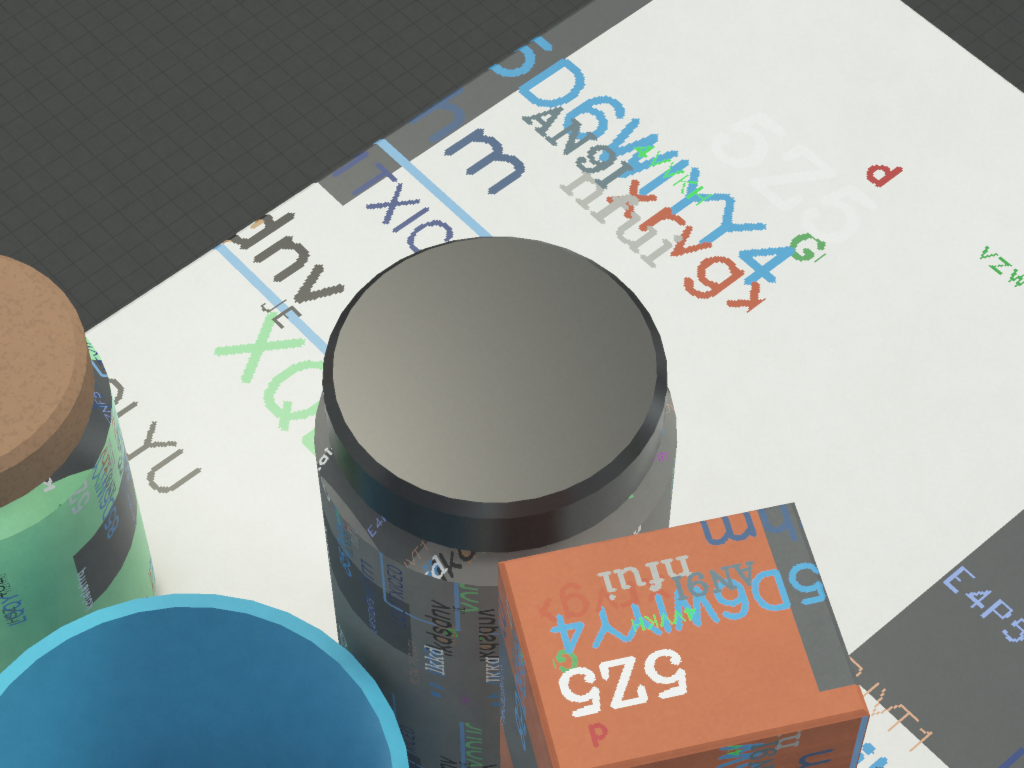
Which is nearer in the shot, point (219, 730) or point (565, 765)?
point (565, 765)

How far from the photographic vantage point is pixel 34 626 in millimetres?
515

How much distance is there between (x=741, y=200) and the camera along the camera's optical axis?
0.637 m

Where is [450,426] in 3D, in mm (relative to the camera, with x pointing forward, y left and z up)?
(422, 11, -7)

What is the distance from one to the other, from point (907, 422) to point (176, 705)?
0.199 m

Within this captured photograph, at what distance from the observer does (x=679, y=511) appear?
0.583 m

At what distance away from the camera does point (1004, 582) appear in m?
0.571

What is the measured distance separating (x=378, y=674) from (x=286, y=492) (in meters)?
0.121

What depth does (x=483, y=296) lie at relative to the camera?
1.435ft

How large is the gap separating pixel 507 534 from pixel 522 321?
0.040 metres

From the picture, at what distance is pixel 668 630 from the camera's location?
1.125ft

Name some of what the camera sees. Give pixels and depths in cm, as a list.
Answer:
- jar (478, 461): 41.7 cm

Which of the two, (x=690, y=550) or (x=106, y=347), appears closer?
(x=690, y=550)

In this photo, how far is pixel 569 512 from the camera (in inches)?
16.41

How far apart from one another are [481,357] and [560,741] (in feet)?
0.365

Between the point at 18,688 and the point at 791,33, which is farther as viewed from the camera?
the point at 791,33

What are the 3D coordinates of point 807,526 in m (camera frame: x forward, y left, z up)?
(0.580, -0.070, -0.034)

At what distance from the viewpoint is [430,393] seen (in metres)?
0.425
